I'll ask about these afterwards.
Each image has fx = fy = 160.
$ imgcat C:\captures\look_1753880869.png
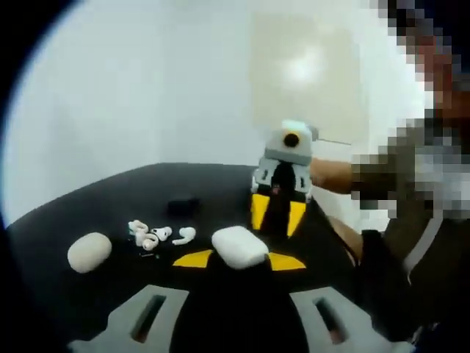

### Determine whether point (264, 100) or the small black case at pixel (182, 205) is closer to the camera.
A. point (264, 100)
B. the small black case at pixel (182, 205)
B.

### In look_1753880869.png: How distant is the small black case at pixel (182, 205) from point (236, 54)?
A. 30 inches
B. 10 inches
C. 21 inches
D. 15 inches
A.

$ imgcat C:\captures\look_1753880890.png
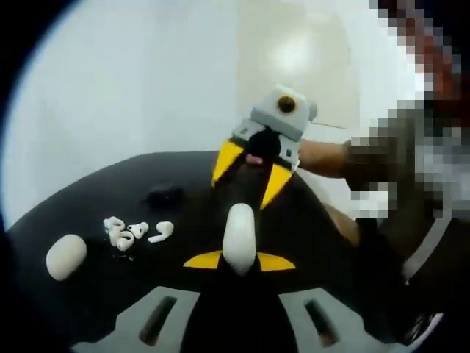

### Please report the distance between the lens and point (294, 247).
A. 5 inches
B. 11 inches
A.

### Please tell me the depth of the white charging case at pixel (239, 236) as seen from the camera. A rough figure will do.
4 inches

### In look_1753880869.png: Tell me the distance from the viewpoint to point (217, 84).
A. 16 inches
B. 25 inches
B.

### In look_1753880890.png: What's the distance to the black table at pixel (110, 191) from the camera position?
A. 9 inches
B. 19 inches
A.

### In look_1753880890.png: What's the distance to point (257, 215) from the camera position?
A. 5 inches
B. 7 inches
B.

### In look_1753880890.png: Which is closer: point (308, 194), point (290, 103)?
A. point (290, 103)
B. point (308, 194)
A.

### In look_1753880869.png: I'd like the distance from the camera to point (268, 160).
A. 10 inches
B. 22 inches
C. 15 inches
A.

